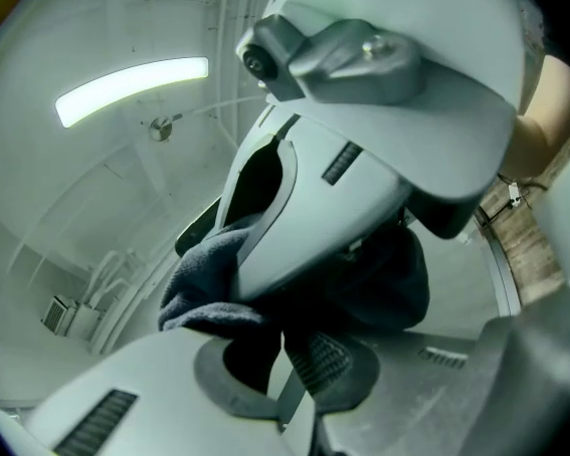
From the viewpoint of this photo, the cloth at (208, 280) is 81 millimeters away.
The distance from the cloth at (208, 280) to pixel (230, 296) is 17 millimeters.
Measured point to point, pixel (199, 302) and pixel (230, 213) are 64 millimeters apart.
In this image, the depth of pixel (230, 296) is roughly 85 millimeters.
Between pixel (243, 175) and pixel (199, 302), the one that comes first in depth is pixel (199, 302).
Relative to the camera, pixel (177, 294) sits at a depth of 77 millimeters.
From the lens, pixel (290, 145) is about 75 millimeters away.
